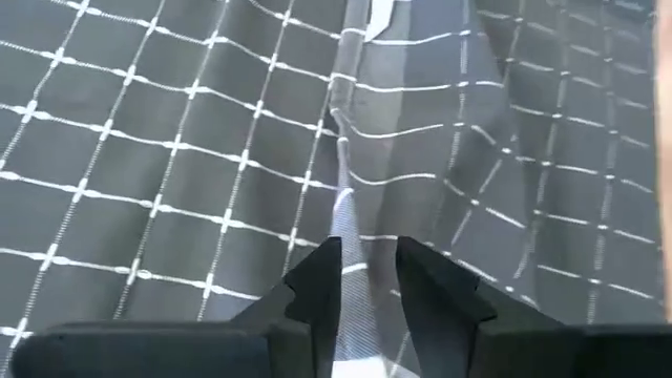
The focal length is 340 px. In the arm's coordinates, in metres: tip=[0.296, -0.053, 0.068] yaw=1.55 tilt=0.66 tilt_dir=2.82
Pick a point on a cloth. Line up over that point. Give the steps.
Cloth: at (223, 134)
Spot straight below the gripper: (327, 266)
Offset right in the picture ≈ -0.057 m
Offset up in the picture ≈ 0.066 m
Picture right, in the arm's axes = (cos(yaw), sin(yaw)) = (cos(1.55), sin(1.55)) = (0.021, 1.000)
Picture up, in the arm's axes = (-sin(yaw), cos(yaw)) = (-1.000, 0.021)
Move = offset right * picture right + offset up * picture up = -0.057 * (0.021, 1.000) + 0.066 * (-1.000, 0.021) = (-0.067, -0.056) m
Target = tip + move = (0.296, -0.053) + (-0.067, -0.056) = (0.229, -0.109) m
Length of the move = sqrt((-0.067)^2 + (-0.056)^2) = 0.087 m
Lined up before the move (within 0.02 m)? 0.087 >= 0.02, so no
